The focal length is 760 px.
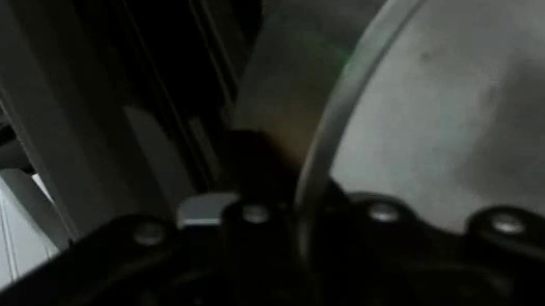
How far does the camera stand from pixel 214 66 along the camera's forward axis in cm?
28.4

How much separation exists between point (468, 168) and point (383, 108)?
3.6cm

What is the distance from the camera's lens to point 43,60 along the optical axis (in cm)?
24.3

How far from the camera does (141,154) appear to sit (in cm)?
27.7

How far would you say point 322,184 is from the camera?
0.469ft

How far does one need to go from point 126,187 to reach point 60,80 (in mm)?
48

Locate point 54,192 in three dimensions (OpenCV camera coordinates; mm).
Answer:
(-79, 15, 271)

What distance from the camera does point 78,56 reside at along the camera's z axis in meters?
0.250

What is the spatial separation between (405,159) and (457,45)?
0.118 feet

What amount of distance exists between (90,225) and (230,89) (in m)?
0.072

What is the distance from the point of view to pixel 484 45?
22.8cm

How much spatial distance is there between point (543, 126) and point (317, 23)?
11.1 cm

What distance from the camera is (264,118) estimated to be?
0.547 feet

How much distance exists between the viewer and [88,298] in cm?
10.3

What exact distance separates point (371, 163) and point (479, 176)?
0.118ft

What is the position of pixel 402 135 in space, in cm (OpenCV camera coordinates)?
(3.6, -0.6, 23.2)

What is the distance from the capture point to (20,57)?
24.1 cm

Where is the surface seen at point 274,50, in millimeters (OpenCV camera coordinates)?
(0, -23, 175)
